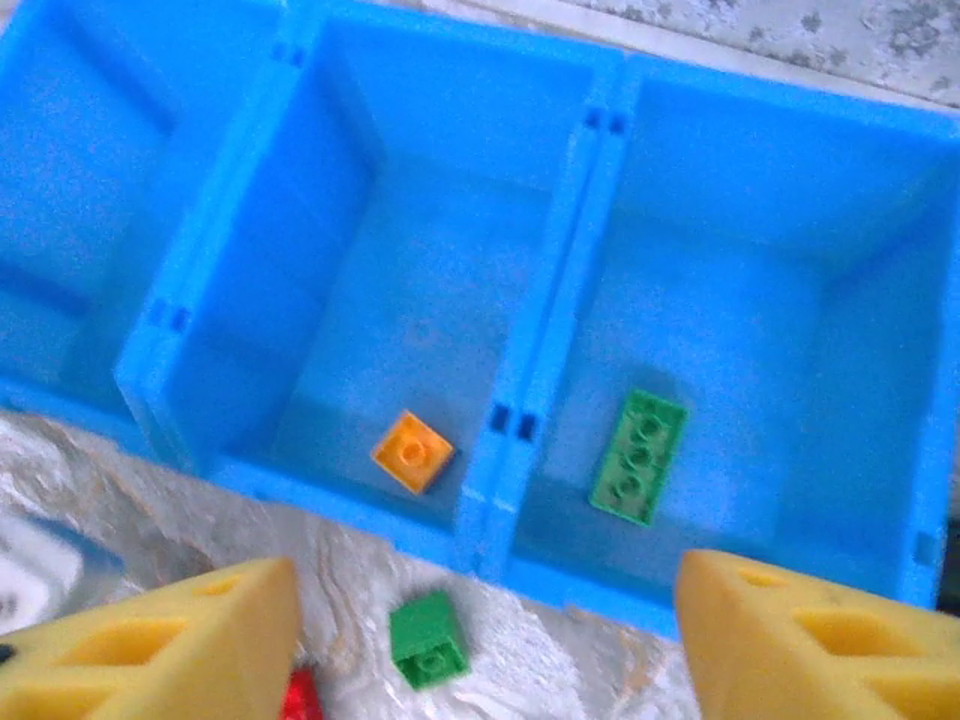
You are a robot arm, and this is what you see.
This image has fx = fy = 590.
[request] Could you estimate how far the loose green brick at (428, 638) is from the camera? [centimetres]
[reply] 28.4 centimetres.
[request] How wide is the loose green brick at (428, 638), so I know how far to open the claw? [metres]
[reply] 0.035 metres.
